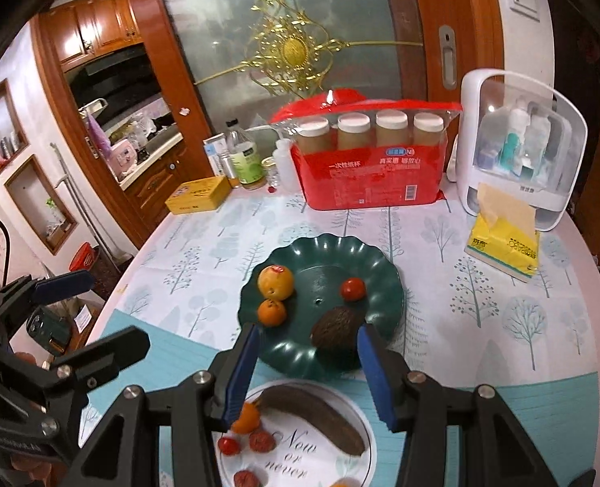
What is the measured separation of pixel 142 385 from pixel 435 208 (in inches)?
25.74

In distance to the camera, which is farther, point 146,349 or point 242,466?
point 242,466

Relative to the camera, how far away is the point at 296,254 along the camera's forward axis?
424 mm

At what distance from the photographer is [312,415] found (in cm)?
22.6

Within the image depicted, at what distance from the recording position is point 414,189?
439mm

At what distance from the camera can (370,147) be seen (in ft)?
1.263

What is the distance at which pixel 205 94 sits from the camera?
584 mm

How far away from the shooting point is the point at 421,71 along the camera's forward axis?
1.363 ft

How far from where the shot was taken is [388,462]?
0.604 feet

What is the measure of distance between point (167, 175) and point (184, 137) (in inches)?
36.96

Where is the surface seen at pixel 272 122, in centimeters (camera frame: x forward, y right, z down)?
(39.1, -4.8, -20.9)

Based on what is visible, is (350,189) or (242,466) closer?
(242,466)

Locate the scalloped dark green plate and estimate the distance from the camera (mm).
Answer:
(383, 269), 355 mm

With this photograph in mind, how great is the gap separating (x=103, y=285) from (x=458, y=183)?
1700mm

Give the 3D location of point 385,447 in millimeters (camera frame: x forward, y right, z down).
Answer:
(199, 97, 231)

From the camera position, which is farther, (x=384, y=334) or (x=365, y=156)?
(x=365, y=156)

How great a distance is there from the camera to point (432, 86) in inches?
16.58

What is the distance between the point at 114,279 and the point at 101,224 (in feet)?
1.240
